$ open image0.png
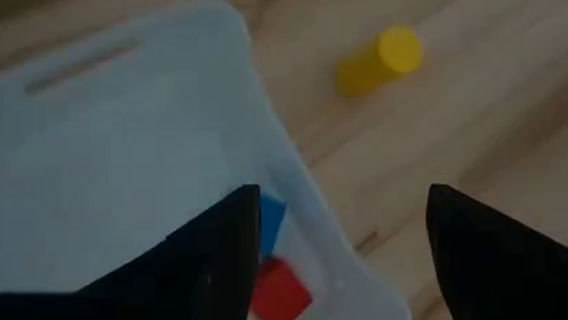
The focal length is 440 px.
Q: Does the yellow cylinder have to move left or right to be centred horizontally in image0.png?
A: left
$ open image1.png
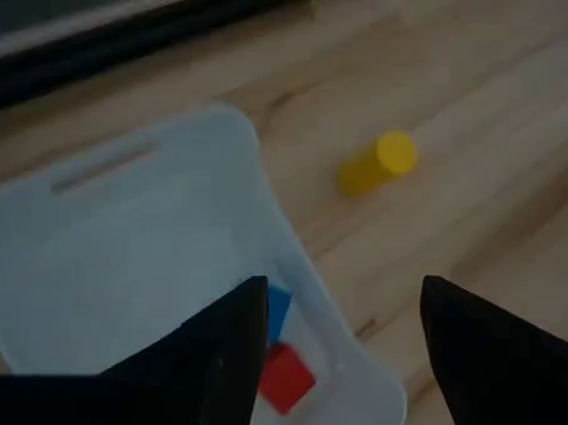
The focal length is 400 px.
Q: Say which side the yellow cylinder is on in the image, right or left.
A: right
